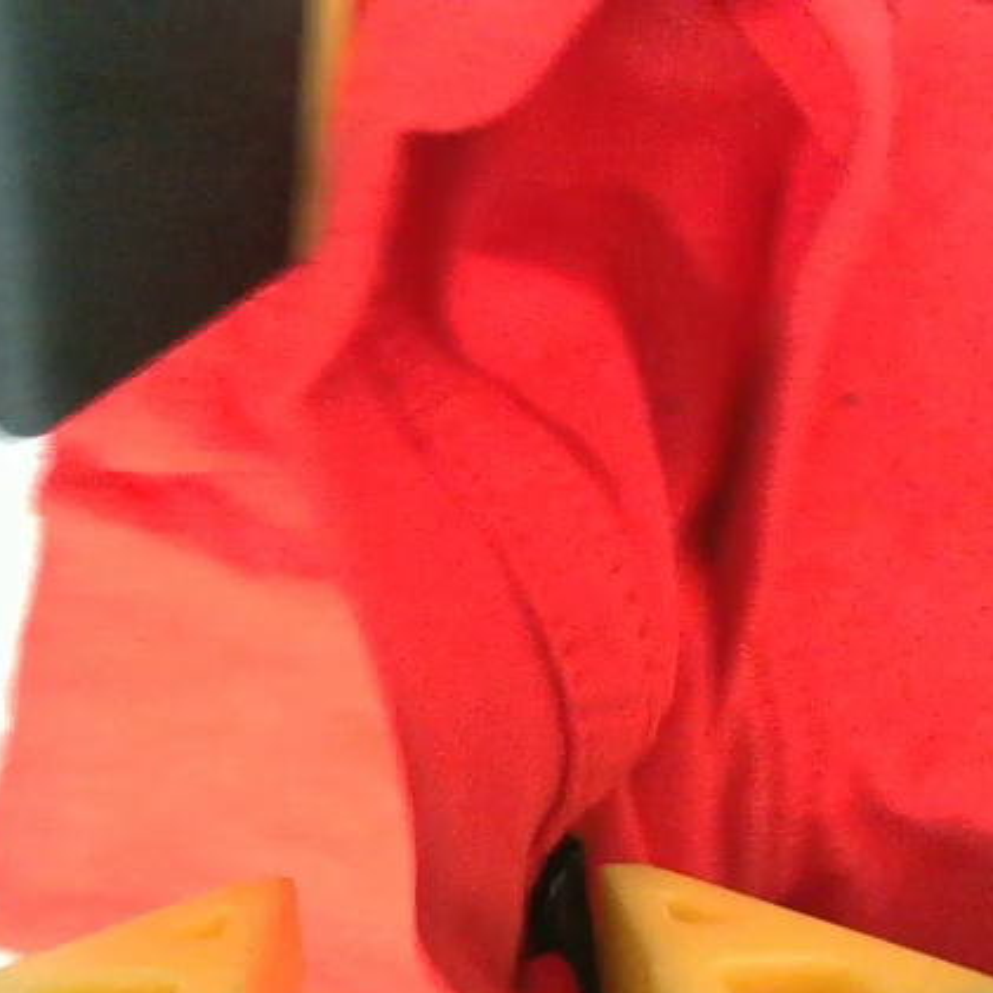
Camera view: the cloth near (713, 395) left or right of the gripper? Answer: The answer is right.
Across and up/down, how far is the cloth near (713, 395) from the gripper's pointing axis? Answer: Move 1.6 inches right and 1.5 inches up.
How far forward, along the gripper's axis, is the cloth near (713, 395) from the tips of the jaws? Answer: The cloth near (713, 395): 2.5 inches.
